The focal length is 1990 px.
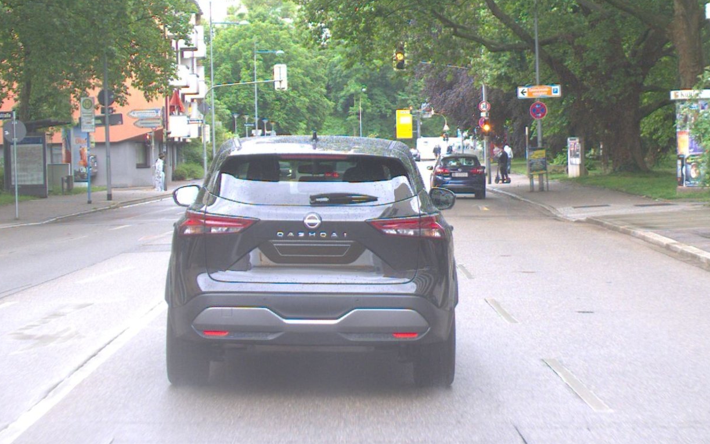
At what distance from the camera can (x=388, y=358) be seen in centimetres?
1189

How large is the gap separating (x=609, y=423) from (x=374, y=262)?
5.36 feet

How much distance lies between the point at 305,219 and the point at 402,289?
69cm

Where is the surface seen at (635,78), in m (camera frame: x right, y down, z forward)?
(9.61, -4.90, 68.02)

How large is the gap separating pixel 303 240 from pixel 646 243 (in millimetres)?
19718

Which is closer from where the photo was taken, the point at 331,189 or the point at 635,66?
the point at 331,189

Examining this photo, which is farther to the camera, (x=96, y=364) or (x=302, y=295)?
(x=96, y=364)

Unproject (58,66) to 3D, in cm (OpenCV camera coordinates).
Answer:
(-1100, -574, 7399)

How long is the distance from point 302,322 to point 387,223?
747 millimetres

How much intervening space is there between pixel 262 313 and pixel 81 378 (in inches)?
80.9

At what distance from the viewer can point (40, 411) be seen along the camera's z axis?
11.5m

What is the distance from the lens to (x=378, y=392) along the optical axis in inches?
483

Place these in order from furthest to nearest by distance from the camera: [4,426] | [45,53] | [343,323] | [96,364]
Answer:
[45,53] > [96,364] > [343,323] > [4,426]

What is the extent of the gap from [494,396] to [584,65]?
218 feet

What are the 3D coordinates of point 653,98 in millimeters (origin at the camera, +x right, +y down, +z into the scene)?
(11815, -4856, 78473)

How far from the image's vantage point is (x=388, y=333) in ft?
37.6

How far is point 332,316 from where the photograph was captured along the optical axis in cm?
1150

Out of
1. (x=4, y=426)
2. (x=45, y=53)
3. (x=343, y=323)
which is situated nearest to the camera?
(x=4, y=426)

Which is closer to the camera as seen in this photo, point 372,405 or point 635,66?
point 372,405

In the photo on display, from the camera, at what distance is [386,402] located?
1165 centimetres

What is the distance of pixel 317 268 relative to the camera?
37.9ft

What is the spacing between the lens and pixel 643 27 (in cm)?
6708

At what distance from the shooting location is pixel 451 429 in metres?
10.9
